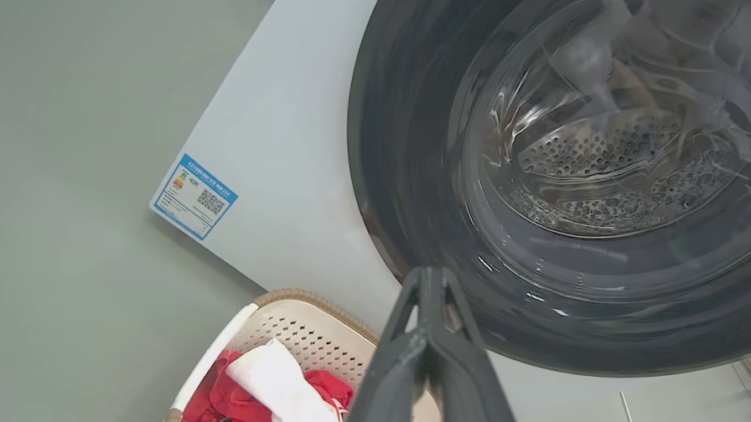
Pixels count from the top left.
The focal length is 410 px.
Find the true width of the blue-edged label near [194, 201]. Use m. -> ~0.076 meters
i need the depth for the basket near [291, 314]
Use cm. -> ~46.1 centimeters
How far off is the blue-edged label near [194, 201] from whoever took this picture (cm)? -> ~50.8 centimeters
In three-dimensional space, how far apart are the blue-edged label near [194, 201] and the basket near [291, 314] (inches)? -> ~7.9 inches
